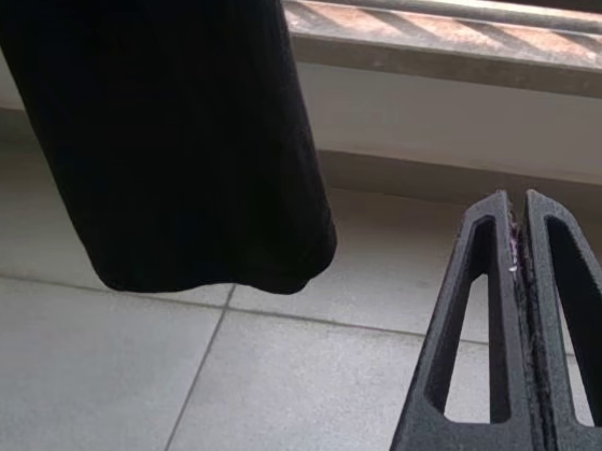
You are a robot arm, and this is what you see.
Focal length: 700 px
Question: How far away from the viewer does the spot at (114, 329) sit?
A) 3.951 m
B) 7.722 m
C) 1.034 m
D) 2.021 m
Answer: C

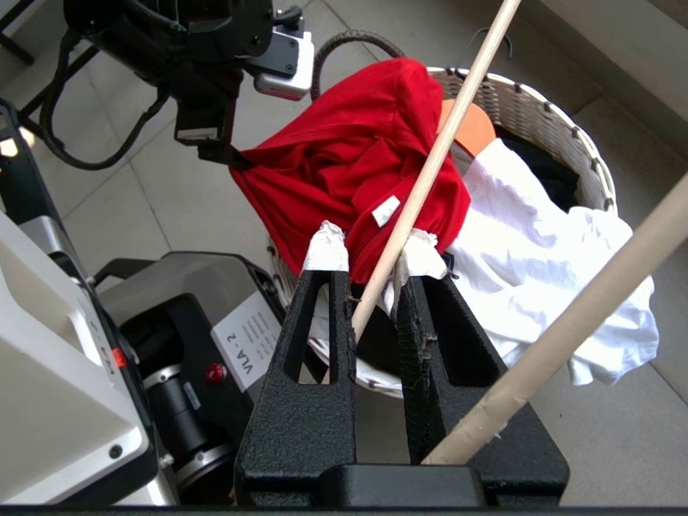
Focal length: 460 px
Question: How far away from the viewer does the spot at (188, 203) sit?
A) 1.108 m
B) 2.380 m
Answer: A

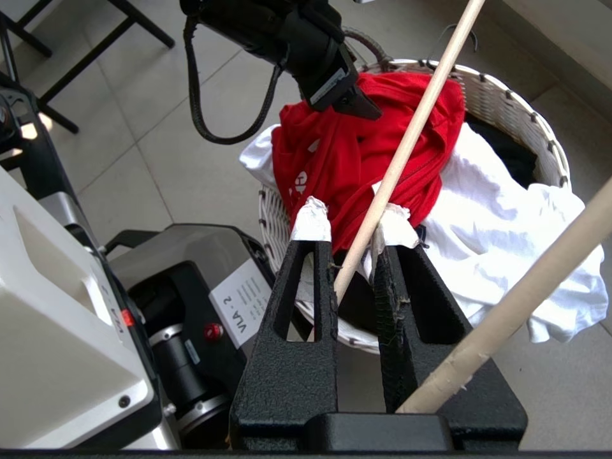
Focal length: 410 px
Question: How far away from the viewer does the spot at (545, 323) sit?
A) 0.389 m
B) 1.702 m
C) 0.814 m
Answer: A

